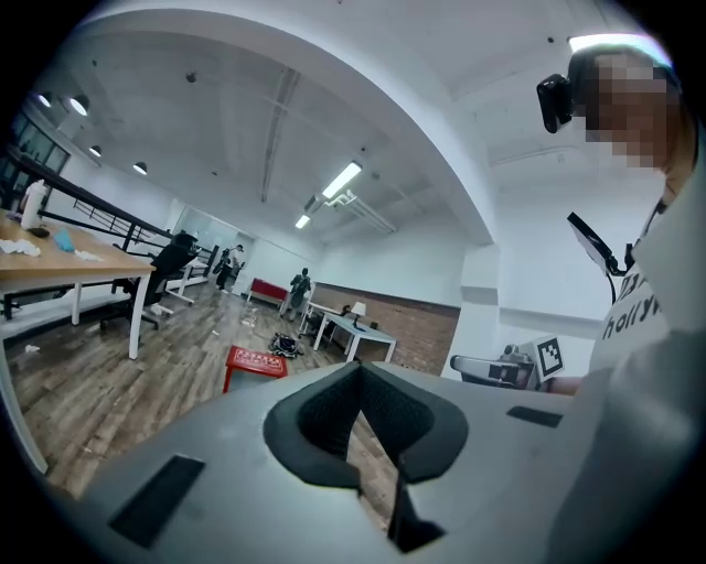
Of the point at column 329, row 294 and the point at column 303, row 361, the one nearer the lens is the point at column 303, row 361.
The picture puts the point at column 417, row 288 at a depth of 2.44 m.
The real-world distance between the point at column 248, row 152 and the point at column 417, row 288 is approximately 4.44 m.
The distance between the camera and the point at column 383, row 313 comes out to 2.92 m.
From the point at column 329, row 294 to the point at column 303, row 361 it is 2.73 m.
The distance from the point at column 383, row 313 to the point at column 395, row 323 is 0.35 m.
